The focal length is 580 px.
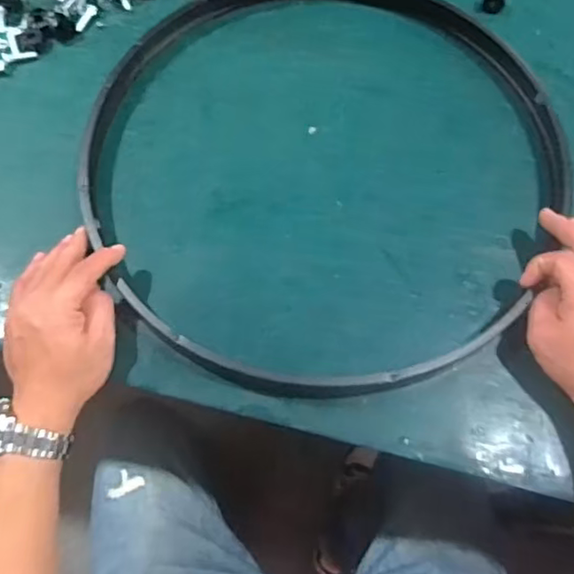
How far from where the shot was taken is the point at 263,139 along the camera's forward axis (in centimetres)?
56.6

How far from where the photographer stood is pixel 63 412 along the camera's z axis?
440mm

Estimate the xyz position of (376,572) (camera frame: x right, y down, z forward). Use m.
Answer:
(0.096, 0.311, 0.656)

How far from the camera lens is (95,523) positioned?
2.202 feet

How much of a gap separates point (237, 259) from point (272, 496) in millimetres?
759

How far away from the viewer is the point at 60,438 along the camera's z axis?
0.441 metres

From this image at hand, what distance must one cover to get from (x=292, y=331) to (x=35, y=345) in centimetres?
19.9

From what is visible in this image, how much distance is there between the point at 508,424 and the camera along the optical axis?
461mm

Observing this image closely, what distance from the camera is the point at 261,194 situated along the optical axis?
0.545 metres

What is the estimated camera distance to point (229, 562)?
0.639 m

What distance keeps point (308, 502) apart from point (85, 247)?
2.673 feet

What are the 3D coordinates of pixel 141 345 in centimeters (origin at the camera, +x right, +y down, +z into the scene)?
(-12.3, 4.7, 48.8)

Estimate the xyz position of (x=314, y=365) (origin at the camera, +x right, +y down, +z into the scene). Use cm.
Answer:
(2.2, 6.2, 47.1)

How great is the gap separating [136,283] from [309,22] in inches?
13.19

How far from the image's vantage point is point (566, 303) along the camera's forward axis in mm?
445

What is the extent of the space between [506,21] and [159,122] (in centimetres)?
40.0

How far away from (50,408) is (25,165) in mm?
258

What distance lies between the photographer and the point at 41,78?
1.975ft
